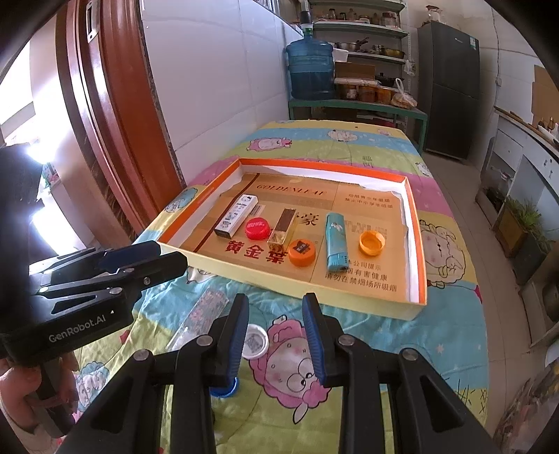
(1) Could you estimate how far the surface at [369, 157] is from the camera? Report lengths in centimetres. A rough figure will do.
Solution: about 41 centimetres
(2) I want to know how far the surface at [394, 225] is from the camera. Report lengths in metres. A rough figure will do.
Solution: about 0.25 metres
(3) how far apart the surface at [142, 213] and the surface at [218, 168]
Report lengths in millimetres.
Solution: about 187 millimetres
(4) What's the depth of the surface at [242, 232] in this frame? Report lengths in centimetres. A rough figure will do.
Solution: about 28 centimetres
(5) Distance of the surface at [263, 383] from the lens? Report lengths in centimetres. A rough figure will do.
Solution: about 15 centimetres
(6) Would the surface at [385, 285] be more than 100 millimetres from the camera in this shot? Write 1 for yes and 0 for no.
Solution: 1
